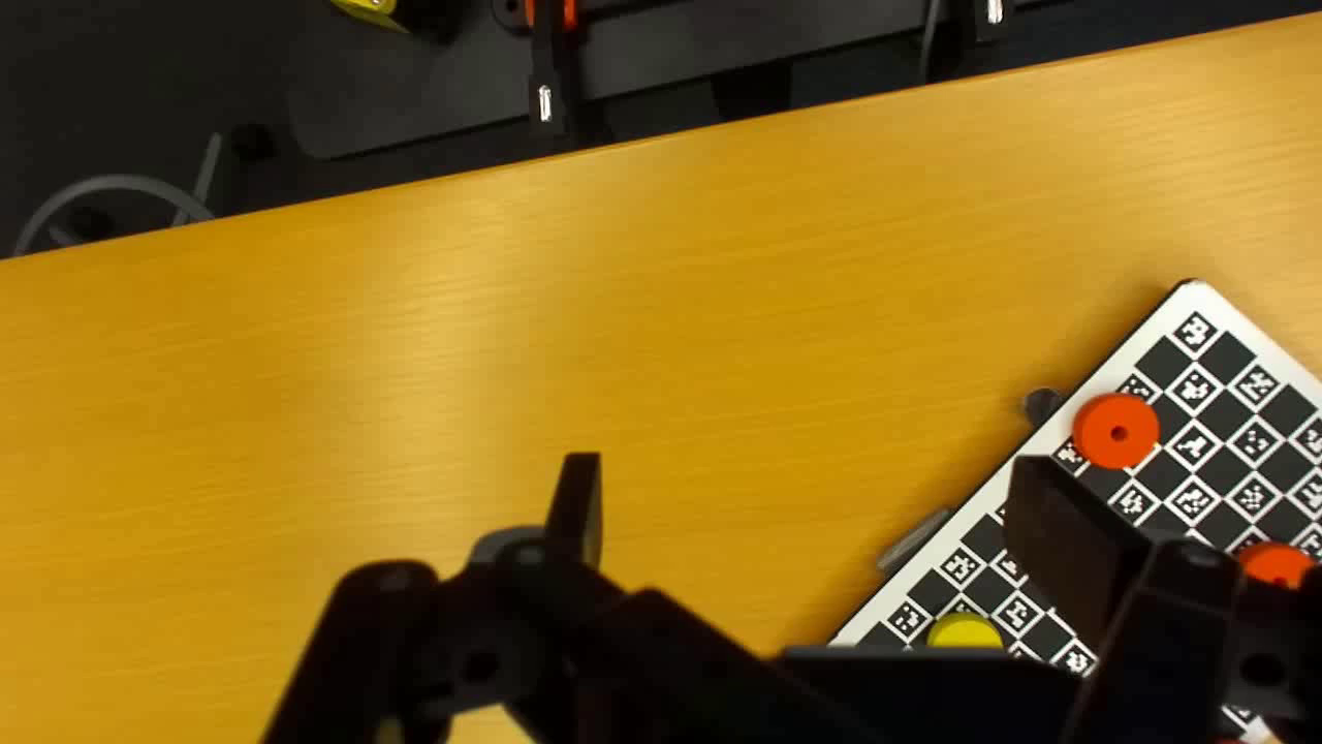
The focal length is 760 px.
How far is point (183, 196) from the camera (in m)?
1.52
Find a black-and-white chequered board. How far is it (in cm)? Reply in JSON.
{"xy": [1223, 487], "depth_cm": 37.5}
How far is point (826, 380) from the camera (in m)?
0.41
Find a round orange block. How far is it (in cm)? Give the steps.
Pixel: (1118, 427)
Edges: (1073, 431), (1159, 431)
Size in the image = 1159 - 1073 = 86 px
Actual size ~ 3.9 cm
Depth = focal length * actual size / size in the image = 760 * 3.9 / 86 = 34.5 cm
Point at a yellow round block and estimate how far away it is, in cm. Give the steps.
Pixel: (962, 631)
Edges: (931, 629), (997, 631)
Size in the image = sqrt((997 - 931)**2 + (631 - 629)**2) = 66 px
Actual size ~ 3.3 cm
Depth = focal length * actual size / size in the image = 760 * 3.3 / 66 = 38.0 cm
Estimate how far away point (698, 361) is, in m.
0.42
